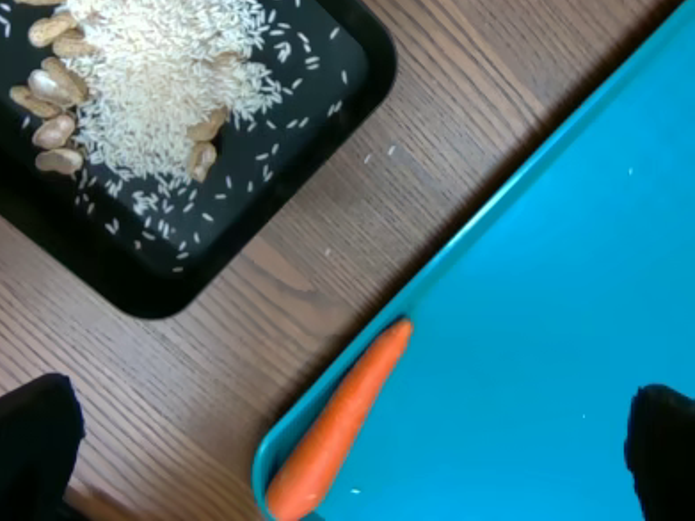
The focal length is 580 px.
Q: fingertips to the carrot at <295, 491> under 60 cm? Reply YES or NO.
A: YES.
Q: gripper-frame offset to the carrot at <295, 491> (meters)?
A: Left 0.033 m, down 0.215 m and forward 0.147 m.
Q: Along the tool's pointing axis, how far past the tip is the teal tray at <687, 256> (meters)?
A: Roughly 0.219 m.
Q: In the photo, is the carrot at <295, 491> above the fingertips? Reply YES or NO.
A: NO.
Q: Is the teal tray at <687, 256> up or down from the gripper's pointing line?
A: Down.
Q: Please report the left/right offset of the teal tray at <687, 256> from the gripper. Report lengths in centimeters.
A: Right 19.6 cm.
